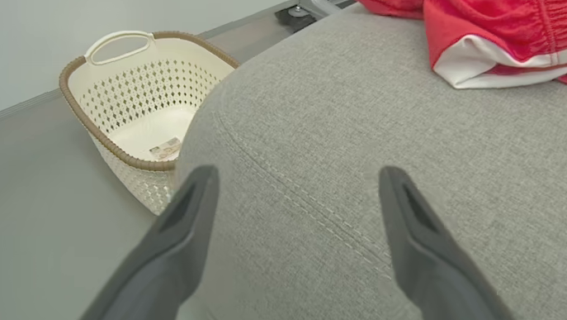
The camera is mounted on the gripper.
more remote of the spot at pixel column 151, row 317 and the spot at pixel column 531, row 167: The spot at pixel column 531, row 167.
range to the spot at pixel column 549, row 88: 25.5 cm.
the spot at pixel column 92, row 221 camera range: 55.7 cm.
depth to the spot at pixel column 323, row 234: 21.5 cm.
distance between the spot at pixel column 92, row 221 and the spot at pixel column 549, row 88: 54.8 cm.
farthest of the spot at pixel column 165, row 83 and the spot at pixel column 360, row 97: The spot at pixel column 165, row 83.
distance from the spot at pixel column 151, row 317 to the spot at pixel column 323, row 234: 15.3 cm.
